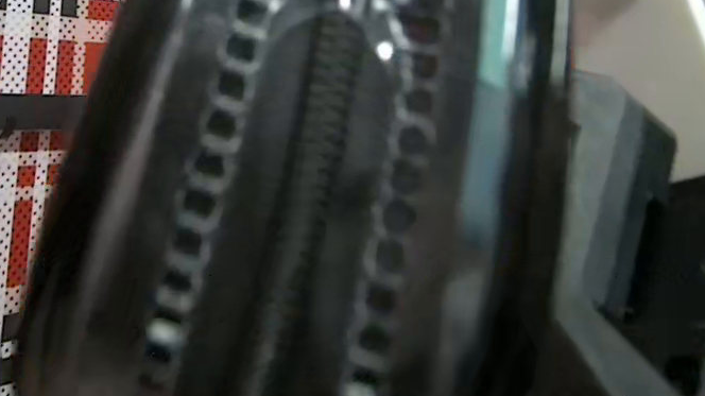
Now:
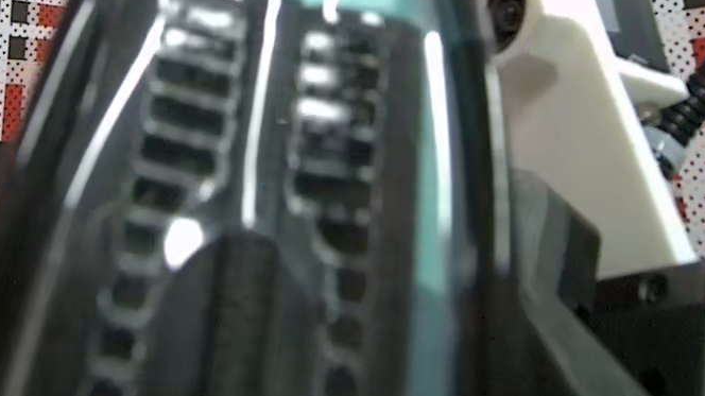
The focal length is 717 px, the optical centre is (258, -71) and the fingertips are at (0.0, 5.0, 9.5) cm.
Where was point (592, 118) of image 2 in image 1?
[672, 34]
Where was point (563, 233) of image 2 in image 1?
[639, 134]
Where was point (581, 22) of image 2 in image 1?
out of view
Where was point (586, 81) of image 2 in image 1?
[666, 0]
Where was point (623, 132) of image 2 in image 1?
[703, 46]
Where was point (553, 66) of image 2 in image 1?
out of view
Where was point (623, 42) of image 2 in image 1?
out of view
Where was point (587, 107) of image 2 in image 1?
[667, 24]
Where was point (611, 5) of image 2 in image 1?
out of view
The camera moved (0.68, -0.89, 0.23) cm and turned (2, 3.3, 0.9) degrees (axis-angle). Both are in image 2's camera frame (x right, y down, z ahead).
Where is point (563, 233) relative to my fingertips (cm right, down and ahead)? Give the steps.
Same point in image 1: (639, 134)
Lens distortion: small, but non-square pixels can throw off triangulation
Estimated depth ~ 13.4 cm
Right of the camera ~ 5.7 cm
Down from the camera ~ 5.3 cm
Offset = (right, down, depth) - fingertips = (5.7, 5.3, 13.4) - (0.0, 5.0, 9.5) = (5.7, 0.3, 3.9) cm
If I closed now, would that point be between the fingertips? no
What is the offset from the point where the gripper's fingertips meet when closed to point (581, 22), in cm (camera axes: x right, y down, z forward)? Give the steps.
Same point in image 1: out of view, so can't triangulate
Estimated depth ~ 17.7 cm
Right of the camera = (x - centre x) * depth / focal length = (581 - 258) * 17.7 / 717 = 8.0 cm
Down from the camera = (y - centre y) * depth / focal length = (22 - (-71)) * 17.7 / 717 = 2.3 cm
Offset = (right, down, depth) - fingertips = (8.0, 2.3, 17.7) - (0.0, 5.0, 9.5) = (8.0, -2.7, 8.2) cm
If I closed now, would that point be between the fingertips? no
